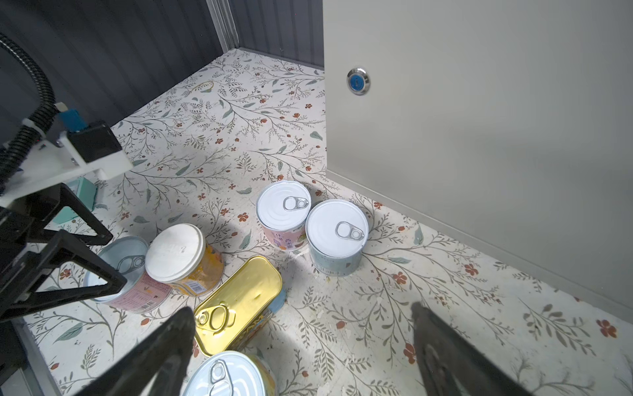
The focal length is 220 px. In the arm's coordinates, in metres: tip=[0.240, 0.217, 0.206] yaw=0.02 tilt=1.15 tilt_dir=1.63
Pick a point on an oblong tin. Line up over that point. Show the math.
Oblong tin: at (239, 301)
Spot straight below the gripper: (318, 358)
Gap right in the image ≈ -0.082 m
Gap up in the image ≈ 0.047 m
Image right, in the arm's axes = (cos(yaw), sin(yaw)) = (cos(0.02), sin(0.02)) = (1.000, 0.020)
Image up, in the arm's axes = (-sin(yaw), cos(yaw)) = (-0.020, 1.000)
Move = gap right * image right + gap up * image up = -0.082 * (1.000, 0.020) + 0.047 * (-0.020, 1.000) = (-0.083, 0.045) m
Target = tip + move = (0.240, 0.217) + (-0.083, 0.045) = (0.157, 0.262) m
Distance to move = sqrt((-0.083)^2 + 0.045^2) = 0.094 m
Lined up before moving (within 0.02 m)? 0.094 >= 0.02, so no
